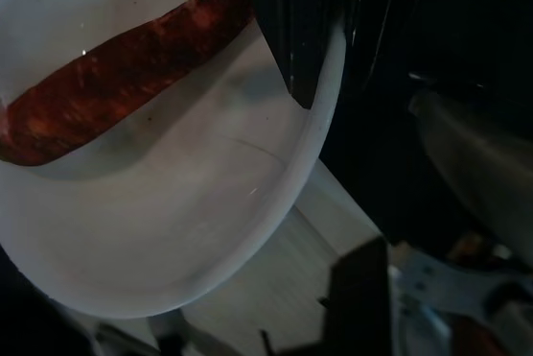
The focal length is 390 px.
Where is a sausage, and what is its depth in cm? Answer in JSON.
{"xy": [112, 96], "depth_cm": 13.5}
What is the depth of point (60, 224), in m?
0.136
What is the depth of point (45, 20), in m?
0.165
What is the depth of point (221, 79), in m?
0.143
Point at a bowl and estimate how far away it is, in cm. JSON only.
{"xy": [169, 198], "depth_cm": 14.2}
